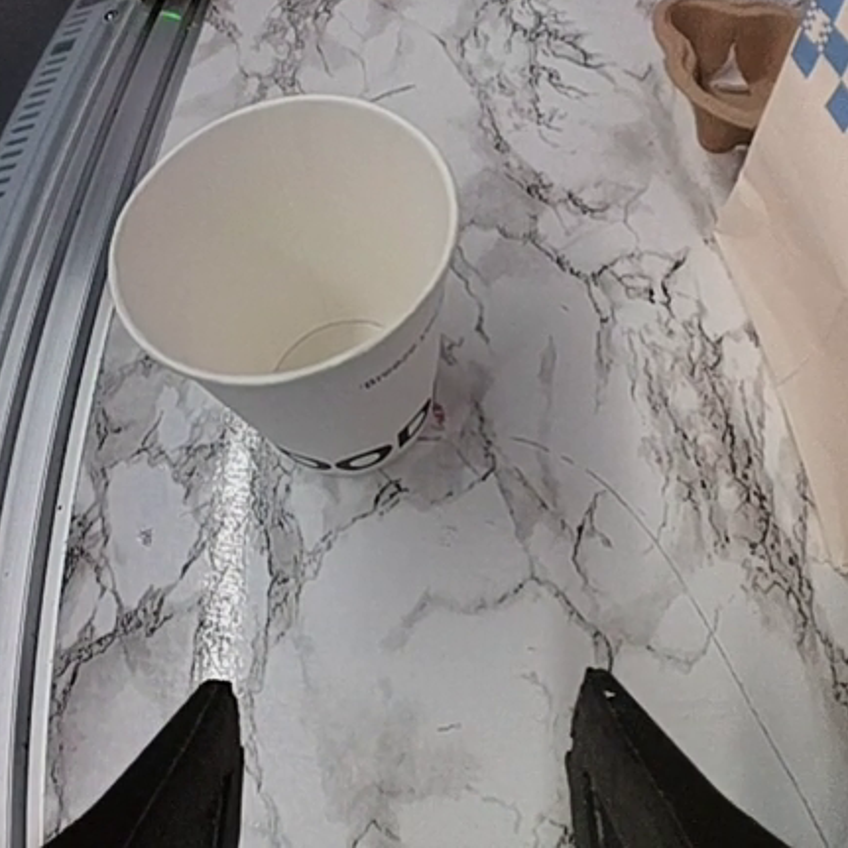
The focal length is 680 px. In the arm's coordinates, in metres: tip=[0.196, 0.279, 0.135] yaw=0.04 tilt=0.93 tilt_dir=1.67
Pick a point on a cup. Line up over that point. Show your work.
Cup: at (282, 248)
Spot straight below the gripper: (435, 703)
Offset right in the image ≈ -0.043 m
Offset up in the image ≈ 0.137 m
Image right, in the arm's axes = (cos(yaw), sin(yaw)) = (cos(0.04), sin(0.04)) = (0.999, 0.040)
Image up, in the arm's axes = (-sin(yaw), cos(yaw)) = (-0.040, 0.999)
Move = offset right * image right + offset up * image up = -0.043 * (0.999, 0.040) + 0.137 * (-0.040, 0.999) = (-0.048, 0.135) m
Goal = tip + move = (0.196, 0.279) + (-0.048, 0.135) = (0.148, 0.414) m
Distance to move = sqrt((-0.048)^2 + 0.135^2) = 0.143 m
Lined up to begin with (within 0.02 m)? 0.143 >= 0.02, so no
